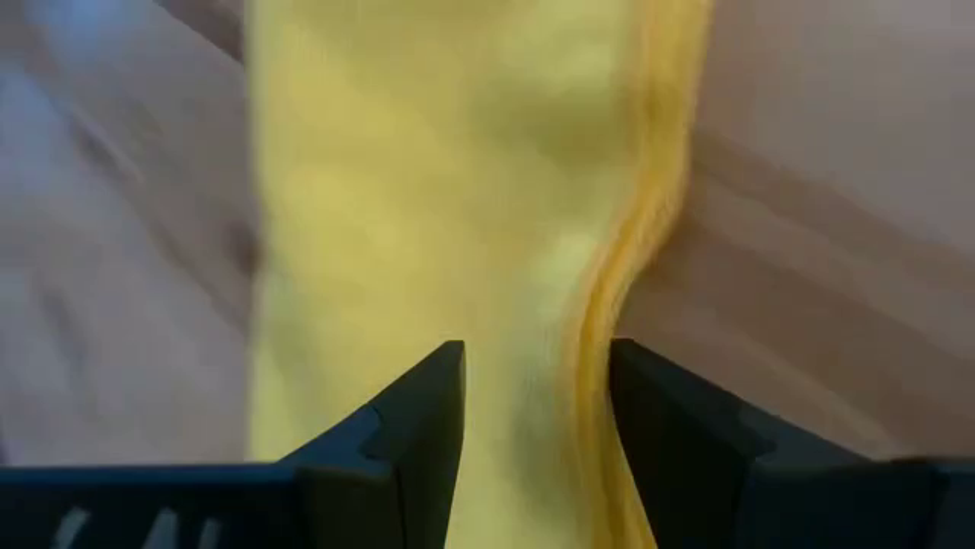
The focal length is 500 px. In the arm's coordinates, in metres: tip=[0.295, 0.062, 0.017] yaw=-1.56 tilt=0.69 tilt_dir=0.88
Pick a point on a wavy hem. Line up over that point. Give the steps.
Wavy hem: pixel (610, 290)
Where the gripper would land: (569, 355)
Offset right in the image ≈ 0.010 m
Offset up in the image ≈ 0.016 m
Image right, in the arm's axes = (cos(yaw), sin(yaw)) = (cos(-1.56), sin(-1.56)) = (0.011, -1.000)
Image up, in the arm's axes = (-sin(yaw), cos(yaw)) = (1.000, 0.011)
Move = offset right × image right + offset up × image up = 0.010 × (0.011, -1.000) + 0.016 × (1.000, 0.011) = (0.016, -0.010) m
New position = tip + move = (0.295, 0.062) + (0.016, -0.010) = (0.311, 0.052) m
Length of the move = √(0.016² + (-0.010)²) = 0.019 m
Lined up already (within 0.02 m)? 0.019 < 0.02, so yes
